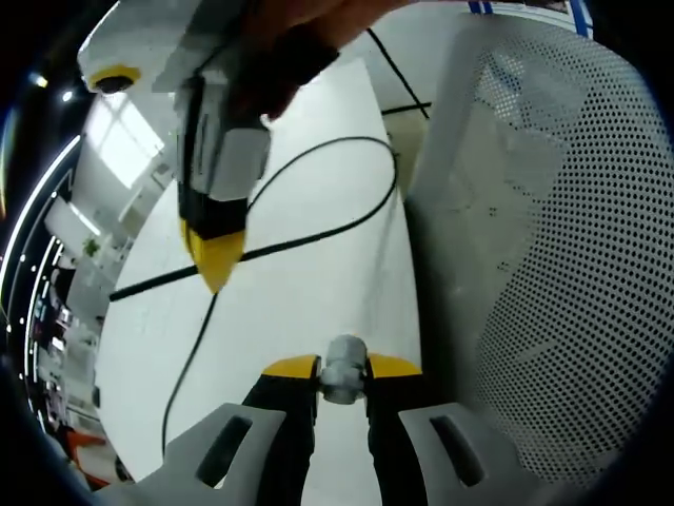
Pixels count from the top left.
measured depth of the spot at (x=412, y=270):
223mm.
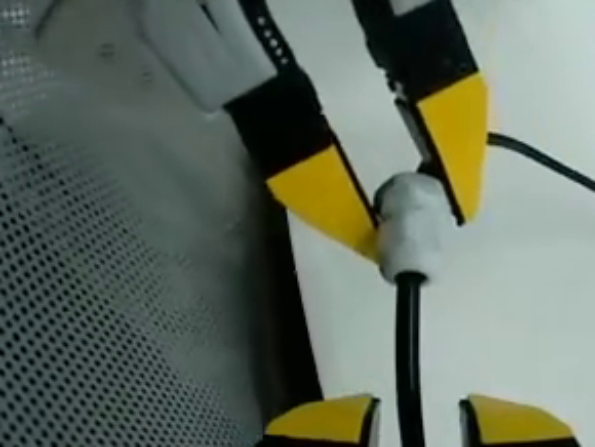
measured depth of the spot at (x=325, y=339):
221mm.
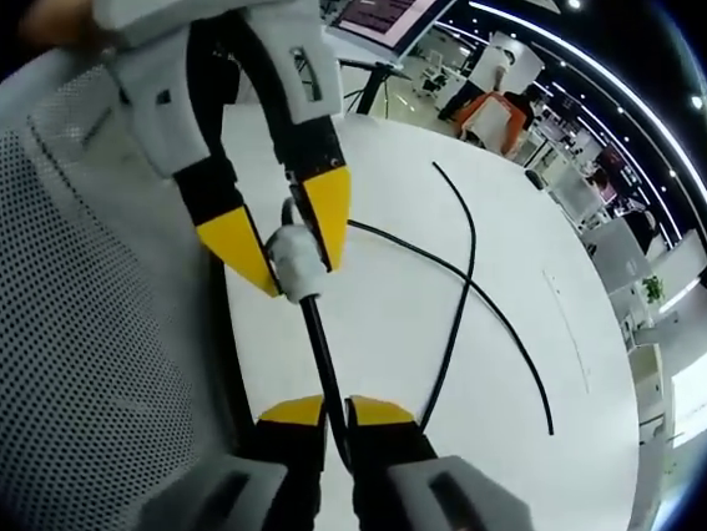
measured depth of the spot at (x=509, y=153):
2462mm.
